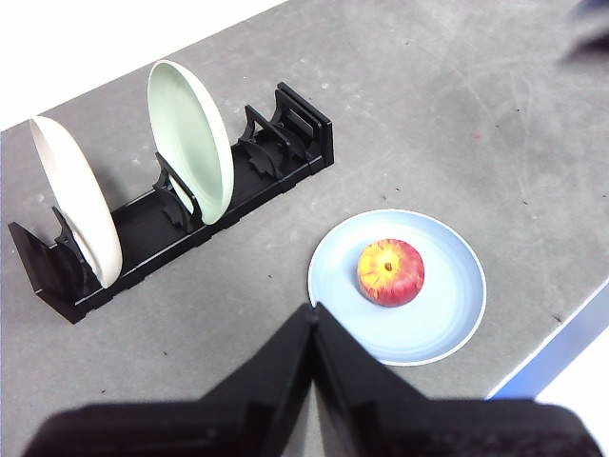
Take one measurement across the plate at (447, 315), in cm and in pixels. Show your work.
Physical size ≈ 20.1 cm
Edge pixels: (334, 227), (469, 339)
Size in the image = √((469 - 334)² + (339 - 227)²) = 175 px
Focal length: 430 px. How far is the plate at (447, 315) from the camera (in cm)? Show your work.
Depth = focal length · physical size / size in the image = 430 · 20.1 / 175 = 49.4 cm
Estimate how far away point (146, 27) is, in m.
0.780
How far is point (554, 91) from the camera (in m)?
0.684
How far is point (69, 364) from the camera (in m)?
0.490
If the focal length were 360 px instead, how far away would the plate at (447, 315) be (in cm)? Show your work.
Depth = focal length · physical size / size in the image = 360 · 20.1 / 175 = 41.3 cm
